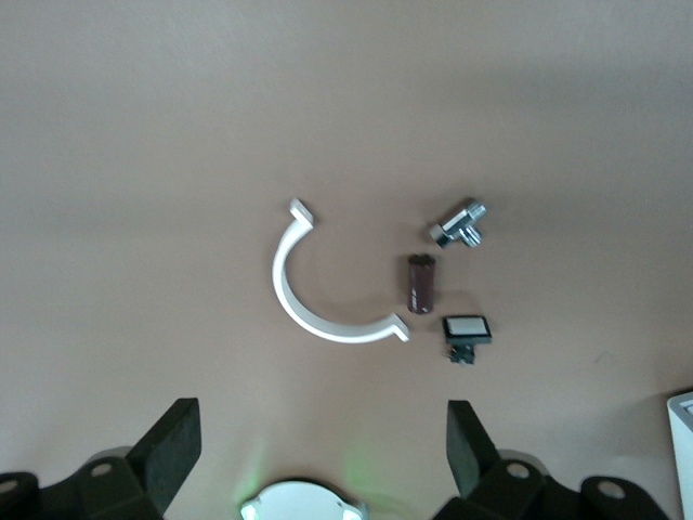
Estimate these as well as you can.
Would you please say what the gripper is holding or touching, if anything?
The gripper does not appear to be holding or touching anything.

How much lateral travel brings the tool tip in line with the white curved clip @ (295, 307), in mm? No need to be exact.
left by 53 mm

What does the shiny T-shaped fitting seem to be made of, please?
Silvery metal

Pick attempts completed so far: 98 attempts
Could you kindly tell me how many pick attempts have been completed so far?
So far, 98 attempts have been completed.

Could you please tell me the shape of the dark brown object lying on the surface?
A short cylinder

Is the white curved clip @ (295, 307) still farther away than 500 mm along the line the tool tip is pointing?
no

